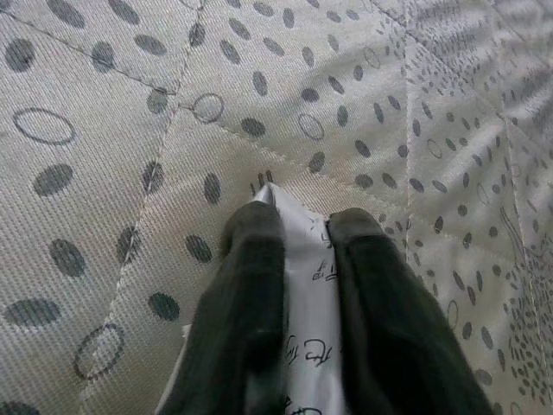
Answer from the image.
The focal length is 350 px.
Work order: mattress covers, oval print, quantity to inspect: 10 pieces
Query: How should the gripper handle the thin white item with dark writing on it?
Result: Hold it with a light, steady grip so that it doesn't tear or crease.
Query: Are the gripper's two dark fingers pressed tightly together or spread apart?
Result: They are slightly apart, with a narrow gap between them.
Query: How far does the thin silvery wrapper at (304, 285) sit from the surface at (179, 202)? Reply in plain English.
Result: About 3.8 centimetres, straight-line.
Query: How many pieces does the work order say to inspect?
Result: 10 pieces
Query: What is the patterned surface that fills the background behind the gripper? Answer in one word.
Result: Fabric
